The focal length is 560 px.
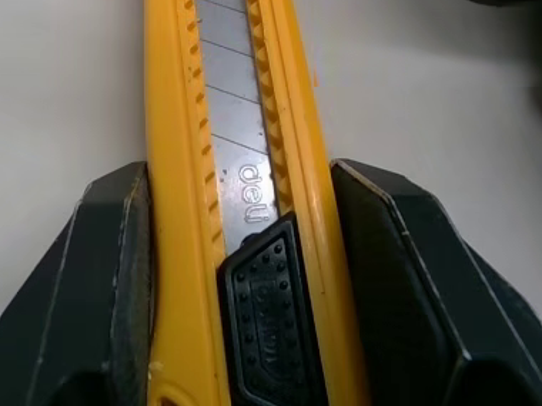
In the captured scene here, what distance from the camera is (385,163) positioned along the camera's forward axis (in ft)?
0.337

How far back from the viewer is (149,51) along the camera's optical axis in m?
0.102

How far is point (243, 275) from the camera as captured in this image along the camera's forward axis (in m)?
0.083

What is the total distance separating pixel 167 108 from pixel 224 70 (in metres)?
0.013

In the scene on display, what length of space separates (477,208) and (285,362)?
4.7 centimetres

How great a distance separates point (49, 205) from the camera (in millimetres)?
92

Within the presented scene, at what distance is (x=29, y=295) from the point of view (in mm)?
63

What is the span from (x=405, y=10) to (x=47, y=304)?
0.094 meters

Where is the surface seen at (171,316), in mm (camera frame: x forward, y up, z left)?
(81, -16, 14)

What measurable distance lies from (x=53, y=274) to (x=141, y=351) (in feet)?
0.053

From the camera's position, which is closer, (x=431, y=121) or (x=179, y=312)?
(x=179, y=312)

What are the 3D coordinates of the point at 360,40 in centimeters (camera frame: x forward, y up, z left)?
(11.4, 3.3, -1.8)

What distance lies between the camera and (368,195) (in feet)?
0.261

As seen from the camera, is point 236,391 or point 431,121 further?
point 431,121

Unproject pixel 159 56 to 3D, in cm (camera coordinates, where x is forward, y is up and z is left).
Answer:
(10.1, 2.7, 2.1)

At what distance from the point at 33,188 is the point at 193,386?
0.145 ft

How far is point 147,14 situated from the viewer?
10.5 cm

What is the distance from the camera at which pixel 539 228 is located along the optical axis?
0.102m

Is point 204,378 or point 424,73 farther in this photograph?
point 424,73

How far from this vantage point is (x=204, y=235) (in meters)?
0.084
